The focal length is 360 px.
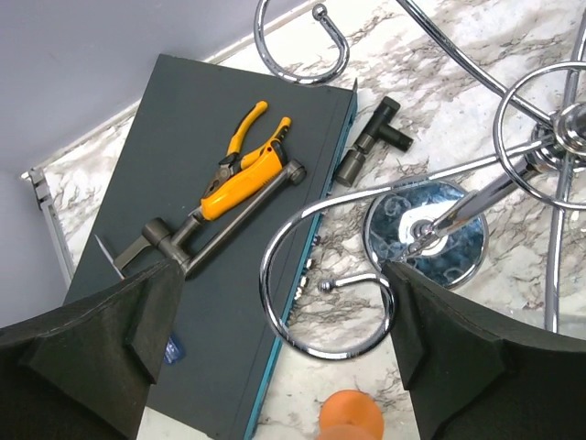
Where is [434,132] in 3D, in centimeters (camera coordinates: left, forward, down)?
(-17.9, 46.1, -11.9)

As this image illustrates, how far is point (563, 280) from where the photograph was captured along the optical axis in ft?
1.330

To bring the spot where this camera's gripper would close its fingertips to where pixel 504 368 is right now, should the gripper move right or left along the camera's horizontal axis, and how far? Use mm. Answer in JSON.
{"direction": "right", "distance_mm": 45}

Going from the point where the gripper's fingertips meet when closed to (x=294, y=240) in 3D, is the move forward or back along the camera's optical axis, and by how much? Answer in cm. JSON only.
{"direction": "forward", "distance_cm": 27.8}

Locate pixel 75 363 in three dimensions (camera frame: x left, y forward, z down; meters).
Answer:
(0.050, 0.081, 0.032)

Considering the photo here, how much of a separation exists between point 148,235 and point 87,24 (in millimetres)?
263

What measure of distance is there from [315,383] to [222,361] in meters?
0.116

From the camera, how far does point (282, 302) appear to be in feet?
1.369

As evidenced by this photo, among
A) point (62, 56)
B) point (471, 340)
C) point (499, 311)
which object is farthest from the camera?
point (62, 56)

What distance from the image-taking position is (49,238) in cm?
56.9

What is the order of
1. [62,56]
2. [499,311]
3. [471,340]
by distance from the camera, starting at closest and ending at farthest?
[471,340] < [499,311] < [62,56]

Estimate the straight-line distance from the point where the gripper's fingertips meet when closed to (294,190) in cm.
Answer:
29.4

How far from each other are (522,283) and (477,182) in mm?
129

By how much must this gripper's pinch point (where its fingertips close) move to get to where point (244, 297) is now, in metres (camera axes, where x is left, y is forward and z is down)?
(0.055, 0.278, 0.068)

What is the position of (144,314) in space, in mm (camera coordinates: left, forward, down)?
(50, 117, 29)

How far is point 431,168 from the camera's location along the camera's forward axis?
0.454 meters

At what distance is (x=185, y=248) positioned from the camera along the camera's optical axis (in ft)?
1.449

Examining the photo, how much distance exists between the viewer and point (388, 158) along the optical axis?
0.467 meters

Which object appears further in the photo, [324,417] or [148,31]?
[148,31]

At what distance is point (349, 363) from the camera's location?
43.3 cm

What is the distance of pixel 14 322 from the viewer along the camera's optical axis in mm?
454

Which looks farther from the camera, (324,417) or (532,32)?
(532,32)

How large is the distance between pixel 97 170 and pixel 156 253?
200 millimetres

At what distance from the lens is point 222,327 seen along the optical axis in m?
0.426

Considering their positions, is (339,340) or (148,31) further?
(148,31)

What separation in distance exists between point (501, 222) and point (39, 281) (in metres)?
0.633

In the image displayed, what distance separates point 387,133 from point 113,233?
378mm
